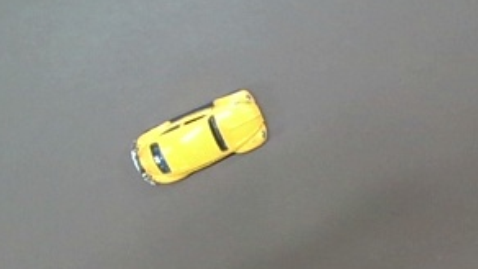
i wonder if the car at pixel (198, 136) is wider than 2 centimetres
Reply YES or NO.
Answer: YES
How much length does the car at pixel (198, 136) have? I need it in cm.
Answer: 11.0 centimetres
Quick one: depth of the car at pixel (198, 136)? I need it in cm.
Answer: 49.3 centimetres
